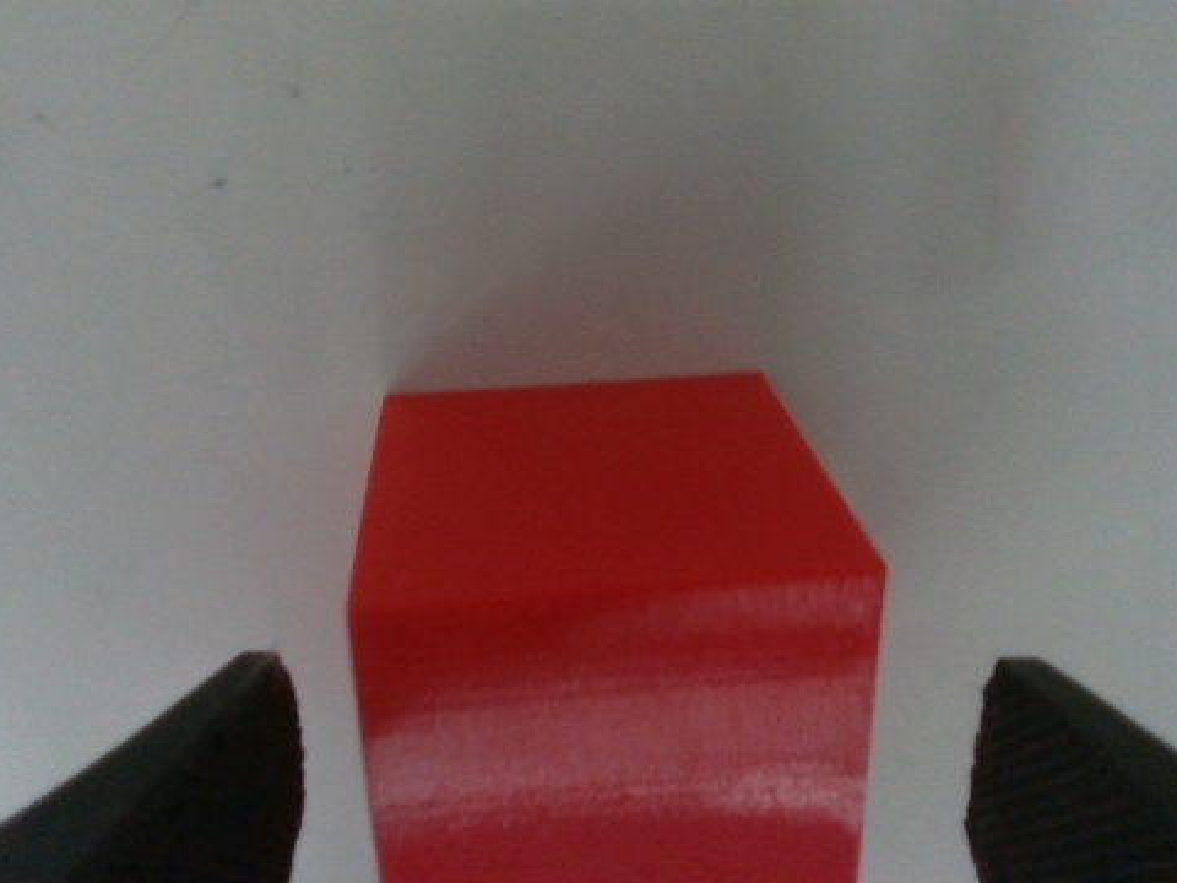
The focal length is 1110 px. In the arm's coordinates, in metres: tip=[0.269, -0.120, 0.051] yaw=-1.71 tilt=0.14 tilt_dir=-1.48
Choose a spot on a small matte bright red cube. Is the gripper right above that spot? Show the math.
Small matte bright red cube: pixel (611, 626)
Spot straight below the gripper: (633, 745)
Gap right in the picture ≈ -0.005 m
Gap up in the picture ≈ 0.022 m
Picture right, in the arm's axes = (cos(yaw), sin(yaw)) = (cos(-1.71), sin(-1.71)) = (-0.139, -0.990)
Picture up, in the arm's axes = (-sin(yaw), cos(yaw)) = (0.990, -0.139)
Move = gap right · picture right + gap up · picture up = -0.005 · (-0.139, -0.990) + 0.022 · (0.990, -0.139) = (0.022, 0.002) m
Goal = tip + move = (0.269, -0.120) + (0.022, 0.002) = (0.291, -0.118) m
Length of the move = √(0.022² + 0.002²) = 0.022 m
Lined up (within 0.02 m)? 0.022 ≥ 0.02, so no
